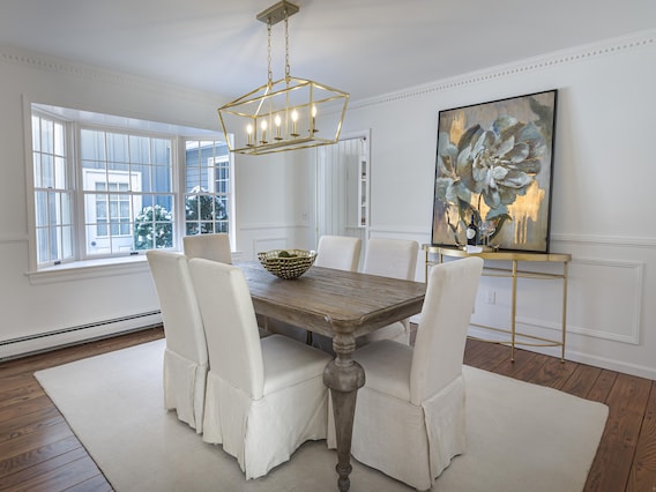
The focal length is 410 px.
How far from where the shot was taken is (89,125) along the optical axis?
160 inches

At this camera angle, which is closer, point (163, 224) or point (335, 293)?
point (335, 293)

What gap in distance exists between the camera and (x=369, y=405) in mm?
1984

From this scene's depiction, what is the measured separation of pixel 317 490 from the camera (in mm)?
1844

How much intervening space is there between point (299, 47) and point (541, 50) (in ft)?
6.42

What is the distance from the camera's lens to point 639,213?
122 inches

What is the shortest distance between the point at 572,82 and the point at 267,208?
352cm

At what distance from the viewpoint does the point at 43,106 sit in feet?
11.8

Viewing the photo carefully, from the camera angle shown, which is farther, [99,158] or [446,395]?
[99,158]

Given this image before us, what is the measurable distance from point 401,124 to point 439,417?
3.36 meters

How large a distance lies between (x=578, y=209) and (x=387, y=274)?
169 cm

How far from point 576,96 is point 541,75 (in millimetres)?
356

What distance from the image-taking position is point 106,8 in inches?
101

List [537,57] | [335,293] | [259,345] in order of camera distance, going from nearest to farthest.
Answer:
[259,345]
[335,293]
[537,57]

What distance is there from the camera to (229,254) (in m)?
3.91

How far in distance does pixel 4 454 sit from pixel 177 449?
89 cm

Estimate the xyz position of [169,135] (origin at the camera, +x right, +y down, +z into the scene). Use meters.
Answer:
(-1.84, -1.28, 4.71)

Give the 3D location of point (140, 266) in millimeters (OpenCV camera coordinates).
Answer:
(-1932, 208, 4177)

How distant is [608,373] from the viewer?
3197 millimetres

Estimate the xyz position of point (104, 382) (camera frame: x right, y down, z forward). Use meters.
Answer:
(-1.62, 0.99, 2.94)

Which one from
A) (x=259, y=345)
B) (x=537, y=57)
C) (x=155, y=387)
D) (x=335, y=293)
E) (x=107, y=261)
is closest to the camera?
(x=259, y=345)

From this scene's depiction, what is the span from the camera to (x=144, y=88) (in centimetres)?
410
